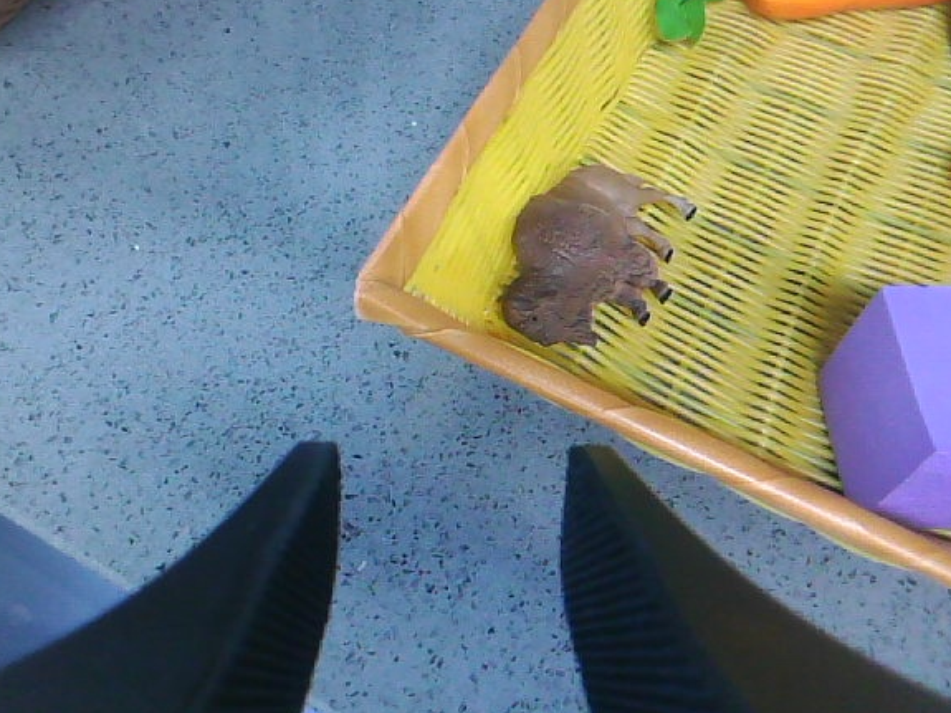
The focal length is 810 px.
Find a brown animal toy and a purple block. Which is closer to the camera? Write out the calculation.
Brown animal toy: pixel (581, 235), depth ≈ 29.3 cm
Purple block: pixel (905, 381), depth ≈ 24.8 cm
Compare the depths: 24.8 < 29.3
Closer: purple block
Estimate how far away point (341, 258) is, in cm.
33.5
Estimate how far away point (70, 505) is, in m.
0.283
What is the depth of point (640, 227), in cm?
31.3
